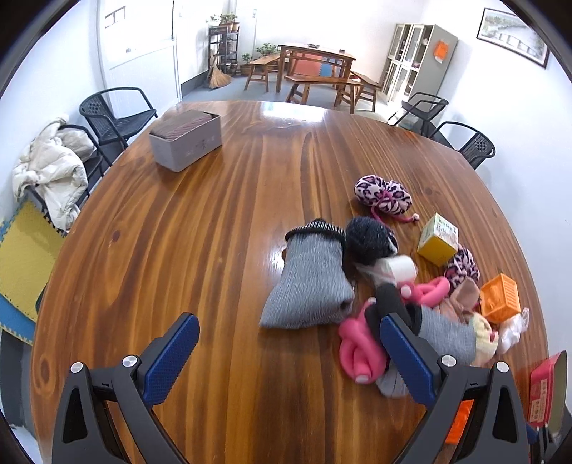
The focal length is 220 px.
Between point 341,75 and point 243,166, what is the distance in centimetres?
309.3

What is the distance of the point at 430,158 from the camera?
45.9 centimetres

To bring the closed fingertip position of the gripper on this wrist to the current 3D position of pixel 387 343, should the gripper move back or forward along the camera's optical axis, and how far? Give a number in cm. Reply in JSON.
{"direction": "back", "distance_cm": 2.9}

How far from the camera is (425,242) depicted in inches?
9.95

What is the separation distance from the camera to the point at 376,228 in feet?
0.72

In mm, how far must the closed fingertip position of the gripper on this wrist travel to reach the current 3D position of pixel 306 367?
89

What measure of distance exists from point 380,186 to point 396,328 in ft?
0.79

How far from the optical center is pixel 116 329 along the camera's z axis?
0.17 metres

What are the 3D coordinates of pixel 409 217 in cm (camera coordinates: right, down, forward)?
(19.1, -5.3, 31.0)

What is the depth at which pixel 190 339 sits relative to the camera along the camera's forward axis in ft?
0.33

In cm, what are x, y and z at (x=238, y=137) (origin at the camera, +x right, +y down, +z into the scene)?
(-9.6, -21.5, 37.1)

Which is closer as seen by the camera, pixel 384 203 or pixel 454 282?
pixel 454 282

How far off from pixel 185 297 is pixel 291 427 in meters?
0.16

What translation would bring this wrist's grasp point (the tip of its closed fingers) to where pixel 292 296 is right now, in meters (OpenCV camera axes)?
(0.003, 0.003, 0.045)

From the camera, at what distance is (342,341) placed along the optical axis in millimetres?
184

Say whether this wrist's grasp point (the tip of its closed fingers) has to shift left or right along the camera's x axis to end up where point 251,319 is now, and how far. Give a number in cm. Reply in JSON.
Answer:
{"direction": "left", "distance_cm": 3.6}

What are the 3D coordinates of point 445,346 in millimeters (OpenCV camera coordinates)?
(116, 71, 121)

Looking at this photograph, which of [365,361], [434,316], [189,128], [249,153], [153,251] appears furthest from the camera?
[249,153]

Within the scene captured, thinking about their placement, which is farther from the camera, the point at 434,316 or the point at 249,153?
the point at 249,153

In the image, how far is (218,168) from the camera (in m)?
0.31

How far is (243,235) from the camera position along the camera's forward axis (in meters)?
0.25

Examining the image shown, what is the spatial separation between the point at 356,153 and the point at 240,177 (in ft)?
0.78

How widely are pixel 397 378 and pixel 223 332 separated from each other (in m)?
0.17

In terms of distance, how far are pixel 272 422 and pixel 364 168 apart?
397mm

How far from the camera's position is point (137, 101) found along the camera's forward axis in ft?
4.37

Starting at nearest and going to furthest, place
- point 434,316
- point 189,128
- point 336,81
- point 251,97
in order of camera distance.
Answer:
point 434,316, point 189,128, point 336,81, point 251,97

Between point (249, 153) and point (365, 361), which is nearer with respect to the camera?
point (365, 361)
